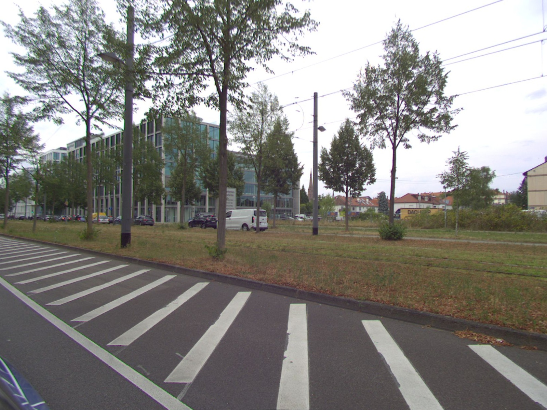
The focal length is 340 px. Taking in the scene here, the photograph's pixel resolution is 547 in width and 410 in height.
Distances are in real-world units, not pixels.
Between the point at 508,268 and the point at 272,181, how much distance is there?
107ft

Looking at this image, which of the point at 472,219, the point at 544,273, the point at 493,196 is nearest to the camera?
the point at 544,273

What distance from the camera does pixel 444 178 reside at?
2656 centimetres

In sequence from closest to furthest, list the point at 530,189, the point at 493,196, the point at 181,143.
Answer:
the point at 181,143
the point at 530,189
the point at 493,196

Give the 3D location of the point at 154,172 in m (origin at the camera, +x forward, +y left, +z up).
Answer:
(38.68, 13.40, 3.62)

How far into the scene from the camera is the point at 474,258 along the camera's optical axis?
957cm

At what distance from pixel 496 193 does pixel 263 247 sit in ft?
235

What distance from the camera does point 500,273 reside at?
734 cm

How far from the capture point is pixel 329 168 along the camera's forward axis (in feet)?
108

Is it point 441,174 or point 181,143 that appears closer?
point 441,174

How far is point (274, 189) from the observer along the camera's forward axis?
37.8 metres

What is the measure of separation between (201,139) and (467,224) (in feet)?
91.0

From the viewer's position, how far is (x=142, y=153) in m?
37.2

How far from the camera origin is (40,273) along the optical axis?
8.50 metres

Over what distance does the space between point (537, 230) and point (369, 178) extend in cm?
1559

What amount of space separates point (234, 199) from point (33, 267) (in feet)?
108

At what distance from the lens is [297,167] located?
41.5 m

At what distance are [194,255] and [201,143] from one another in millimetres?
22277

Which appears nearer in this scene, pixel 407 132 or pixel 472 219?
pixel 407 132

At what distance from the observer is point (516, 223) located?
31.8 metres

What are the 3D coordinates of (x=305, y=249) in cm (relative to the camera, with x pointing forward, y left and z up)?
(1250, -116, -158)

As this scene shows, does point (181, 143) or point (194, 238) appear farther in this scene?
point (181, 143)

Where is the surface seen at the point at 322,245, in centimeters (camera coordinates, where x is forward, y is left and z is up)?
(1402, -201, -163)
